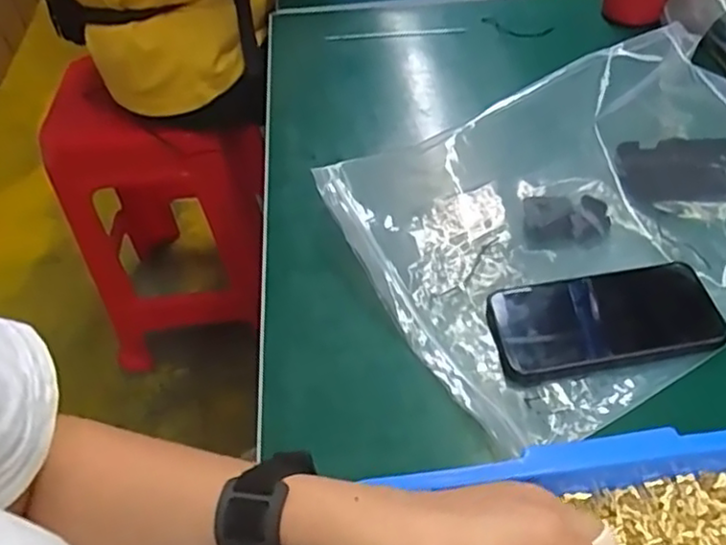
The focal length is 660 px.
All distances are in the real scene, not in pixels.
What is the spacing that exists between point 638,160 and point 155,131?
2.677ft

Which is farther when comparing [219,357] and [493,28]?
[219,357]

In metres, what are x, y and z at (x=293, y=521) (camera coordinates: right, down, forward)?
(-0.031, 0.115, 0.306)

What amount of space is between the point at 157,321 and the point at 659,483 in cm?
118.0

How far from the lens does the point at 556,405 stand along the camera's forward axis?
42.6 cm

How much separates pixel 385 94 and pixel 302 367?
12.82 inches

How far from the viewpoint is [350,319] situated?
19.28 inches

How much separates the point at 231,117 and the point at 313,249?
0.610 metres

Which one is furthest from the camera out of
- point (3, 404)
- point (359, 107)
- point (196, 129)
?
point (196, 129)

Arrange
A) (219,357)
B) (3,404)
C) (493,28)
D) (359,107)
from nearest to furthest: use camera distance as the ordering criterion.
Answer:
(3,404) → (359,107) → (493,28) → (219,357)

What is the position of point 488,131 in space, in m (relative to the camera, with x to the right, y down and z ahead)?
(0.113, -0.125, 0.585)

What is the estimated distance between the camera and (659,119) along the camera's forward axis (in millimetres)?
593

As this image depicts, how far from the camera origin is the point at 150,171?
44.64 inches

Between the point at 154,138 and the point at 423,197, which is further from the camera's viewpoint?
the point at 154,138

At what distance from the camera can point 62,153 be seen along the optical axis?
3.778 feet

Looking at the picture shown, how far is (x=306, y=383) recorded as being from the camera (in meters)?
0.458

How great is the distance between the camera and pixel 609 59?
554mm

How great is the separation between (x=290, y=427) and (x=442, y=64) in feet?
1.458

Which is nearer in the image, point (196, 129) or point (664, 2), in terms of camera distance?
point (664, 2)

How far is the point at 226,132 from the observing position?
107.5cm

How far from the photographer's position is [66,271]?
1.604 metres

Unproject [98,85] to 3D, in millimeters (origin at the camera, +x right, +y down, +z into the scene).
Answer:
(-465, -330, 1233)

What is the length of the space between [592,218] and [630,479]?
229 millimetres
